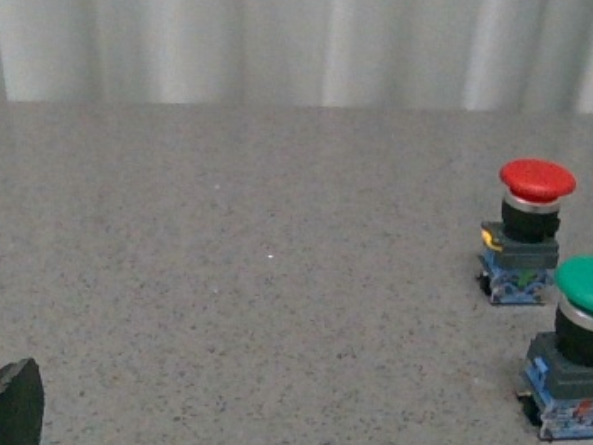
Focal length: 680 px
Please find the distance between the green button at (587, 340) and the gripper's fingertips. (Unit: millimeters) That's about 213 millimeters.
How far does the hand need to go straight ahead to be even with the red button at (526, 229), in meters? The red button at (526, 229) is 0.234 meters ahead.
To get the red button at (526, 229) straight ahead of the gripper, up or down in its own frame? Move down.
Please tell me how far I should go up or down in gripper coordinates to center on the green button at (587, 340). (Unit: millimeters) It's 103 millimeters down in the gripper's frame.
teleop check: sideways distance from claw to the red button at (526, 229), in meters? That's 0.140 meters to the right.
